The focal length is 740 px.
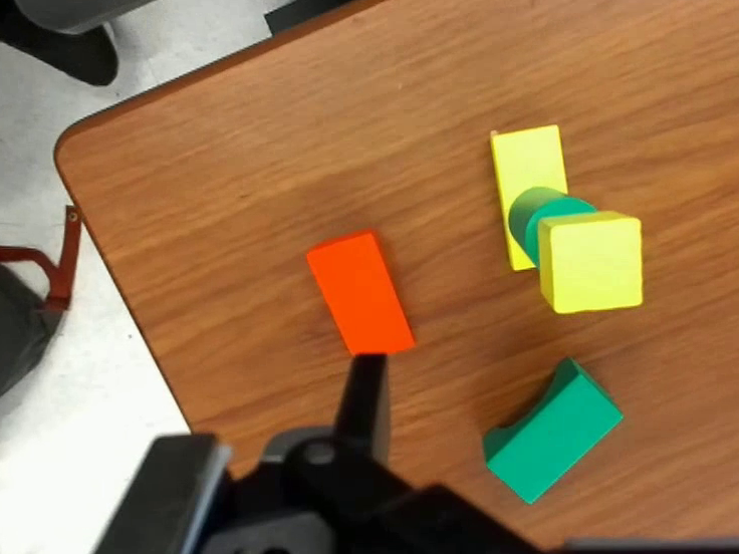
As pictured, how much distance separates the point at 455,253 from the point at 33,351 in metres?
0.913

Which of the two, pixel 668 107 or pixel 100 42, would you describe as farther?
pixel 100 42

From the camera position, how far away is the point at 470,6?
0.334 metres

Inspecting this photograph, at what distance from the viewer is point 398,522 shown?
9.0 cm

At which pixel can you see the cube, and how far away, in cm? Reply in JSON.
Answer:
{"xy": [594, 264], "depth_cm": 25.0}

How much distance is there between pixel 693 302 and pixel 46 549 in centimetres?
117.5

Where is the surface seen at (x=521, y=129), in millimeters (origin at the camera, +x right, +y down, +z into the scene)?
(72, -69, 343)

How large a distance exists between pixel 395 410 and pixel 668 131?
0.192m

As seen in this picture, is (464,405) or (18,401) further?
(18,401)

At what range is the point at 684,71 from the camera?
33.0 cm

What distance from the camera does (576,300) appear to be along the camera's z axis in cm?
25.5

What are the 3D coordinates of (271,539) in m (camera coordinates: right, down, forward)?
(-0.015, 0.040, 0.113)

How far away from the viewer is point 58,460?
1.194 m

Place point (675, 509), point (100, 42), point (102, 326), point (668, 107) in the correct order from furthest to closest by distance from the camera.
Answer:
point (102, 326) > point (100, 42) > point (675, 509) > point (668, 107)

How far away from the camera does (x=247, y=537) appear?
4.41 inches

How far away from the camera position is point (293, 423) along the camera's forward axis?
0.383 meters

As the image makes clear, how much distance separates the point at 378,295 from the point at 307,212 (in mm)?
54

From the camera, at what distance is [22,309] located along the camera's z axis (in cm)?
108.6

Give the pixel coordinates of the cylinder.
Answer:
[544, 214]
